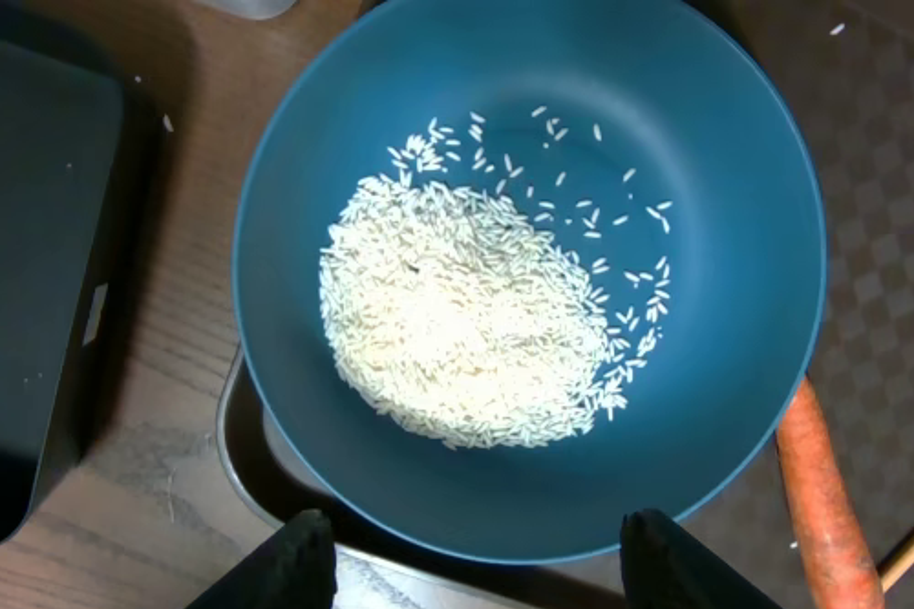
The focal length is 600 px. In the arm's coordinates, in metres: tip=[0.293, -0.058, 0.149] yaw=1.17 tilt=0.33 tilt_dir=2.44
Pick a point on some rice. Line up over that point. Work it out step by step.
Rice: at (459, 320)
Spot straight below the gripper: (439, 364)
Error right in the picture ≈ 0.007 m
Error up in the picture ≈ 0.018 m
Picture right, in the arm's axes = (cos(yaw), sin(yaw)) = (cos(1.17), sin(1.17)) = (0.390, 0.921)
Picture up, in the arm's axes = (-sin(yaw), cos(yaw)) = (-0.921, 0.390)
Move = error right × picture right + error up × picture up = 0.007 × (0.390, 0.921) + 0.018 × (-0.921, 0.390) = (-0.014, 0.013) m
Goal = tip + move = (0.293, -0.058) + (-0.014, 0.013) = (0.279, -0.045) m
Distance to move = √((-0.014)² + 0.013²) = 0.019 m
Lined up before moving (within 0.02 m)? 0.019 < 0.02, so yes
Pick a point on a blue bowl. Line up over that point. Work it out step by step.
Blue bowl: at (715, 218)
Spot straight below the gripper: (439, 364)
Error right in the picture ≈ 0.107 m
Error up in the picture ≈ 0.060 m
Picture right, in the arm's axes = (cos(yaw), sin(yaw)) = (cos(1.17), sin(1.17)) = (0.390, 0.921)
Picture up, in the arm's axes = (-sin(yaw), cos(yaw)) = (-0.921, 0.390)
Move = error right × picture right + error up × picture up = 0.107 × (0.390, 0.921) + 0.060 × (-0.921, 0.390) = (-0.014, 0.122) m
Goal = tip + move = (0.293, -0.058) + (-0.014, 0.122) = (0.279, 0.064) m
Distance to move = √((-0.014)² + 0.122²) = 0.123 m
Lined up before moving (within 0.02 m)? 0.123 ≥ 0.02, so no
